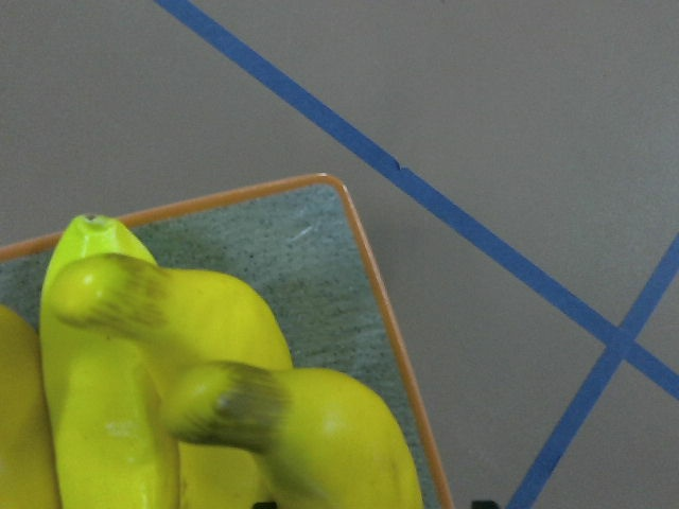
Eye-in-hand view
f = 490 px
Query: Compute the depth of the point at (368, 199) in camera coordinates.
A: 13.0cm B: 22.7cm
Result: B: 22.7cm
Query: What's the depth of the point at (101, 310) in this frame?
A: 21.7cm B: 30.9cm C: 15.3cm D: 10.8cm
Result: D: 10.8cm
Query: what is distance of the point at (32, 463) to the camera
A: 13.6cm B: 6.3cm C: 29.3cm D: 2.9cm
Result: A: 13.6cm
Query: Next, the distance between the point at (470, 140) and the point at (458, 456).
A: 14.6cm B: 27.6cm
Result: A: 14.6cm
Query: From where this photo was taken, how far away is the point at (137, 115)?
A: 101.5cm B: 22.0cm C: 47.3cm
Result: B: 22.0cm
Query: What's the camera's distance to the point at (458, 456)?
A: 11.9cm B: 22.2cm
Result: B: 22.2cm
Query: Tell me the distance between the camera and the point at (378, 241).
A: 10.8cm B: 22.6cm
Result: B: 22.6cm
Query: What depth would a depth sensor at the camera report for the point at (470, 140)?
A: 47.0cm B: 23.4cm
Result: B: 23.4cm
